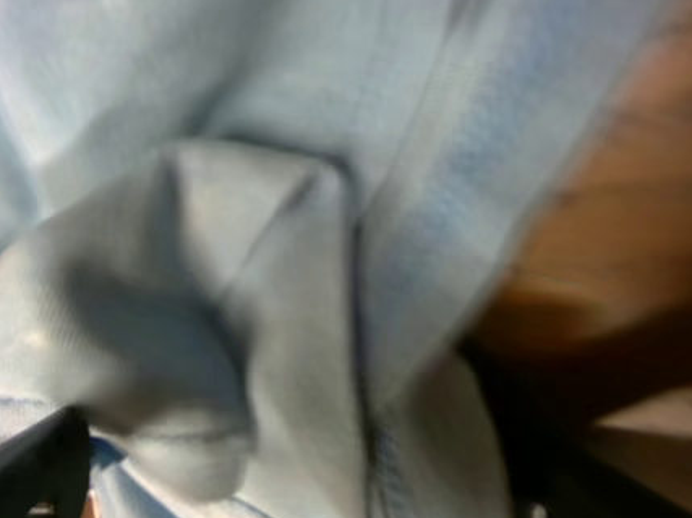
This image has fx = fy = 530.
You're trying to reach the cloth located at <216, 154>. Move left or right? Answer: left
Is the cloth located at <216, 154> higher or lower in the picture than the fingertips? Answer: higher
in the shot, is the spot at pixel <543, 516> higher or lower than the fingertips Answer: lower
